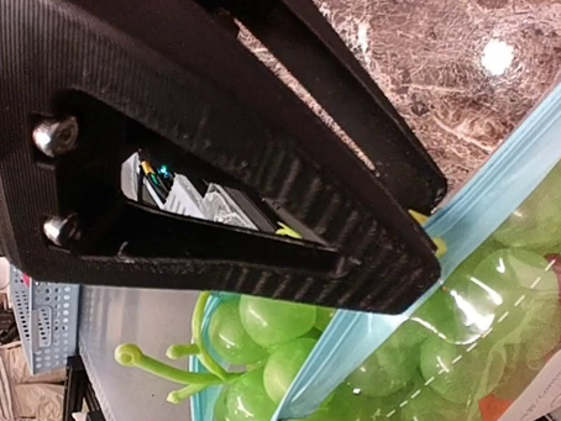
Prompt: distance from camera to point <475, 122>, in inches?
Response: Approximately 6.9 in.

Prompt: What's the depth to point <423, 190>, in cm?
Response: Approximately 8.7 cm.

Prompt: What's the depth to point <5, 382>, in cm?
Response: Approximately 149.5 cm.

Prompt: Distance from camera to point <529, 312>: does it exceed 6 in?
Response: No.

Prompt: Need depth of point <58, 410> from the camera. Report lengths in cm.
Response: Approximately 161.6 cm.

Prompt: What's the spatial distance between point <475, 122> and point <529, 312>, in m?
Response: Approximately 0.115 m.

